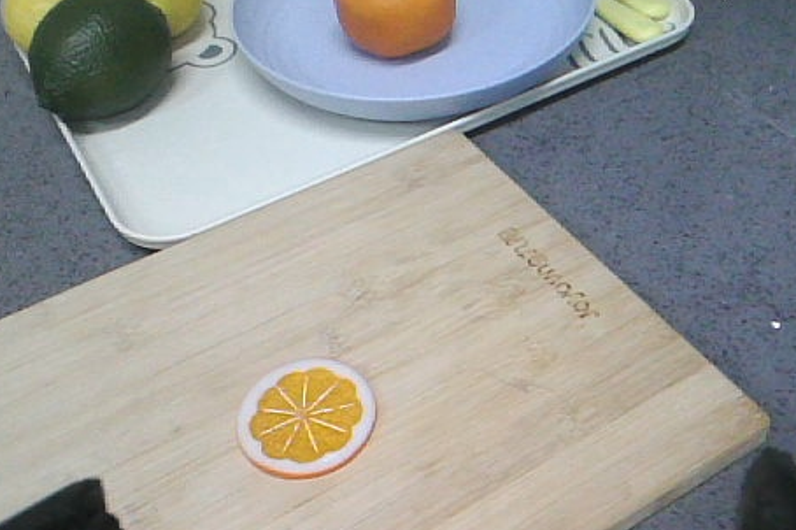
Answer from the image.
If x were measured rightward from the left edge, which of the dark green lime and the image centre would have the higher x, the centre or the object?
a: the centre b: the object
a
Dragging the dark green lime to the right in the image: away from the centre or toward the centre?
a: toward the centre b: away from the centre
a
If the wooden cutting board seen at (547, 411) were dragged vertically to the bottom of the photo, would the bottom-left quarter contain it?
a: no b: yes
a
